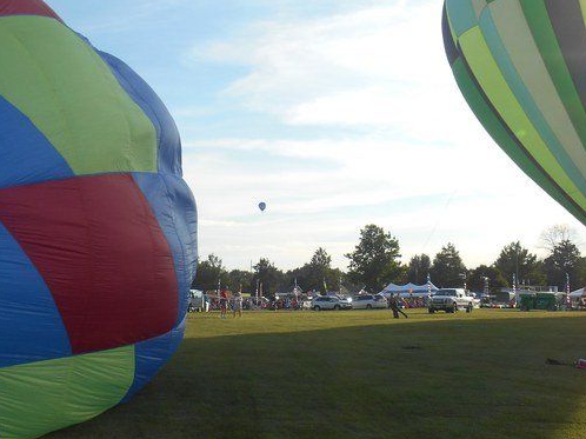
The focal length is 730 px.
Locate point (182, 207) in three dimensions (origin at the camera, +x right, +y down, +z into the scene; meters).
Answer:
(-1.26, -0.13, 8.30)

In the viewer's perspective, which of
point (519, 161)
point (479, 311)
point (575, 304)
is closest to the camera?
point (519, 161)

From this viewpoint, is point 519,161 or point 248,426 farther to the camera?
point 519,161

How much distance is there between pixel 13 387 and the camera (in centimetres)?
561

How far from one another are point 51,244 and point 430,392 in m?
5.06

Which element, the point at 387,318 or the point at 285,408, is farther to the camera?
the point at 387,318

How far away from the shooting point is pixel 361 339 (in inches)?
695

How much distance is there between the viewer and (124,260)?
21.1ft

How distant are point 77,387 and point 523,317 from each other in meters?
29.1

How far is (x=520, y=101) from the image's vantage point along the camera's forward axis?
15.6 meters

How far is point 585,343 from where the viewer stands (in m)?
16.6

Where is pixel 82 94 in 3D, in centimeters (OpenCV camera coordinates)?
(-191, -113, 657)

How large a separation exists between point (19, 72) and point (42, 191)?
109 centimetres

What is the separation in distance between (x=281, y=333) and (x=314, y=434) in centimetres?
1339

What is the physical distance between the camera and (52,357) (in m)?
5.87

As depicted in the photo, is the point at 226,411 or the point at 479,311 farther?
the point at 479,311

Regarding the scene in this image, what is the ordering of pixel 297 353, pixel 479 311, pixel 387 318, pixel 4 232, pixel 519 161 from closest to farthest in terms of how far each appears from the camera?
pixel 4 232 < pixel 297 353 < pixel 519 161 < pixel 387 318 < pixel 479 311

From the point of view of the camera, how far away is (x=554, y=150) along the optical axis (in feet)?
50.8

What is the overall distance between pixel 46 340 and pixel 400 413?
3.66 metres

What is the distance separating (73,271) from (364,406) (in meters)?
3.61

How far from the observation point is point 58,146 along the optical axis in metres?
6.10

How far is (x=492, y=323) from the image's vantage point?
1014 inches

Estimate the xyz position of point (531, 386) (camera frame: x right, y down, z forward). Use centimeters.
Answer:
(302, 213, 934)
